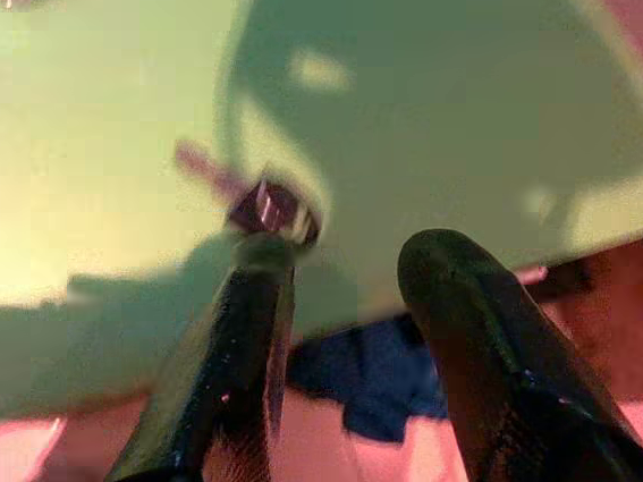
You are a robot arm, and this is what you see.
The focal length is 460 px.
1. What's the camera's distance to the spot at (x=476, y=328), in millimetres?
about 70 millimetres
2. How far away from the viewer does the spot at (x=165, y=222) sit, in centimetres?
about 13.3 centimetres
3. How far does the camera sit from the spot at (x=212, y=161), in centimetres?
about 13.9 centimetres
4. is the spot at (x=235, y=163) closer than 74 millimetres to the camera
nope
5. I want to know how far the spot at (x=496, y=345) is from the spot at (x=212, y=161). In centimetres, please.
about 10.2 centimetres
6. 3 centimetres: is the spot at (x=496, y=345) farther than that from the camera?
yep
